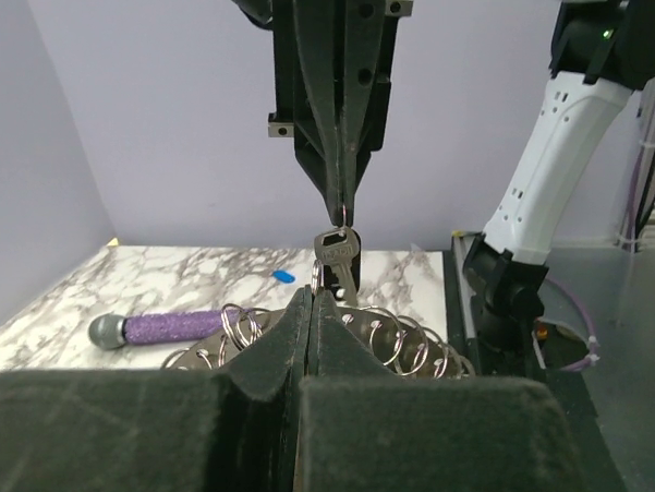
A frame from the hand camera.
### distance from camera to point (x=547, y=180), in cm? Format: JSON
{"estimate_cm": 43.3}

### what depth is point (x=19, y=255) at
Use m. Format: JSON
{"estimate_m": 0.744}

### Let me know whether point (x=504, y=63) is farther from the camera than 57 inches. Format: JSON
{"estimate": false}

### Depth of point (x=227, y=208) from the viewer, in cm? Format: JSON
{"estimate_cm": 88.6}

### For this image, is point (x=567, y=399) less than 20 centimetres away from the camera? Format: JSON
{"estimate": false}

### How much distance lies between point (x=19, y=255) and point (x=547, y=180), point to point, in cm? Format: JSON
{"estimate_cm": 83.0}

